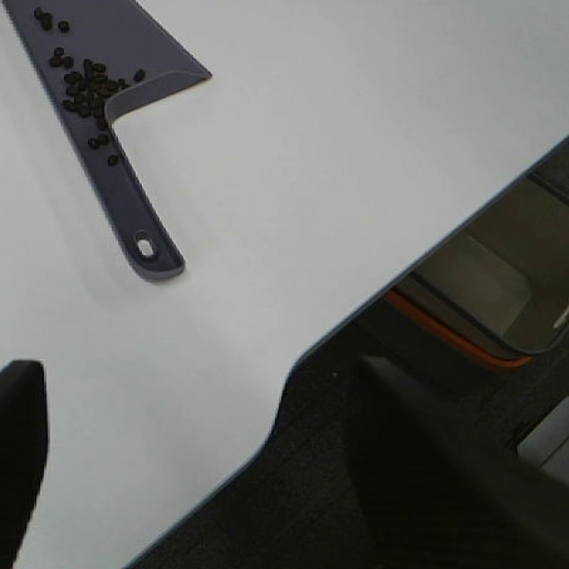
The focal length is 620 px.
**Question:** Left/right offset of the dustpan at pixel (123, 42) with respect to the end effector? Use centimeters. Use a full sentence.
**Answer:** For the fingers to line up with the dustpan at pixel (123, 42), the hand should shift 4.9 cm to the left.

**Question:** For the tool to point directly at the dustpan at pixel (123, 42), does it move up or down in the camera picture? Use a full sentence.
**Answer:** In this camera frame, the fingers aim at the dustpan at pixel (123, 42) once they move up.

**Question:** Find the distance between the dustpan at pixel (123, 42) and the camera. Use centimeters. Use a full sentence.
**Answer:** The dustpan at pixel (123, 42) has a depth from the camera of 47.9 cm.

